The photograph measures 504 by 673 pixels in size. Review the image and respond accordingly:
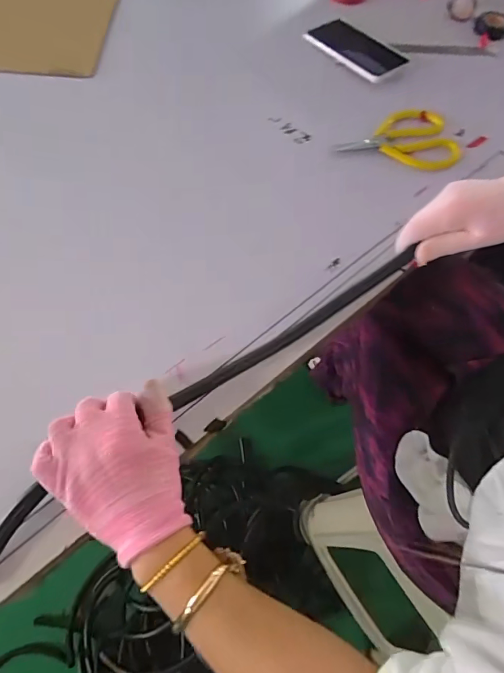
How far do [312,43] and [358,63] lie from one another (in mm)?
82

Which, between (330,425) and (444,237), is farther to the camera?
(330,425)

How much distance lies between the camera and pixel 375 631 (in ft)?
2.820

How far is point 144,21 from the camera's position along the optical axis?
1.898 feet

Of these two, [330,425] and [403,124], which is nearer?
[403,124]

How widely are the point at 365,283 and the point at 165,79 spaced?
1.476 feet

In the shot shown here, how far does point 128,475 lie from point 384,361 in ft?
1.221

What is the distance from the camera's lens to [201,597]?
12.17 inches

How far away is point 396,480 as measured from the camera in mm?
494

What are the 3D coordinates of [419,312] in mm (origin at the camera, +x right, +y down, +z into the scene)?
(225, -32, 587)

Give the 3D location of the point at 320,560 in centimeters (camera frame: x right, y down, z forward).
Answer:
(14.3, 46.8, 92.4)

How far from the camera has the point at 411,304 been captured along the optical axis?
591mm

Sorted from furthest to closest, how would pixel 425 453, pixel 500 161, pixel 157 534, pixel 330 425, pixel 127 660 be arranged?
pixel 330 425 > pixel 127 660 > pixel 500 161 > pixel 425 453 > pixel 157 534

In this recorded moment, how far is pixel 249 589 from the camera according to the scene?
1.077ft

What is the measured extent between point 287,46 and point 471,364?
544 mm

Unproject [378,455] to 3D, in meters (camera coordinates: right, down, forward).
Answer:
(0.153, 0.143, 0.531)

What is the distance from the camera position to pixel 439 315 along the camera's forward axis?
578 mm

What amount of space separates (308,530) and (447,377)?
55.6 cm

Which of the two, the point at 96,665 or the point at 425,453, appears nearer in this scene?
the point at 425,453

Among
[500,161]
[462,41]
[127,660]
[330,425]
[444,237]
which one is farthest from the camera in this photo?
[330,425]

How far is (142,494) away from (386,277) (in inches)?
12.21

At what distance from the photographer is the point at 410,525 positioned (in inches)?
18.18

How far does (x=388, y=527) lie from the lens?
1.701 feet
